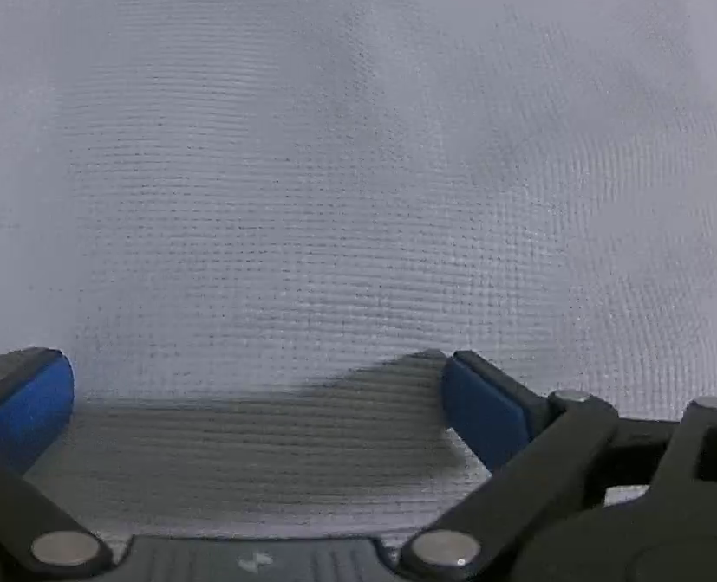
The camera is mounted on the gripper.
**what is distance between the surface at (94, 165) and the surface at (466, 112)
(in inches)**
4.4 inches

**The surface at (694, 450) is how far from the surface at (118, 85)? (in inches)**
6.7 inches

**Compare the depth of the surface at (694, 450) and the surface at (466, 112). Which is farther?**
the surface at (466, 112)

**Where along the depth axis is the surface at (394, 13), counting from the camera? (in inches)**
7.9 inches

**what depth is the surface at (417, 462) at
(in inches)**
5.9 inches

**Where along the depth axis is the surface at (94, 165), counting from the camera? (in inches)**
6.4 inches

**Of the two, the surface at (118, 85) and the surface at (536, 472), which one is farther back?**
the surface at (118, 85)

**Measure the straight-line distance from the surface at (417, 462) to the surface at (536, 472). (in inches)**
2.6 inches

